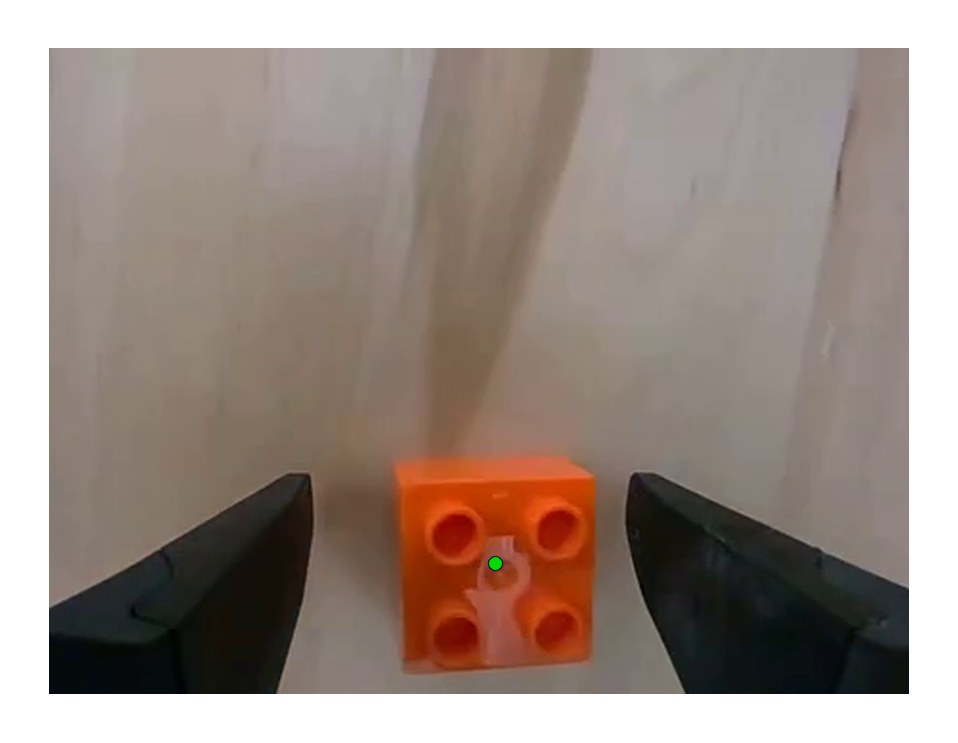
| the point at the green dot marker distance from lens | 0.10 metres. |
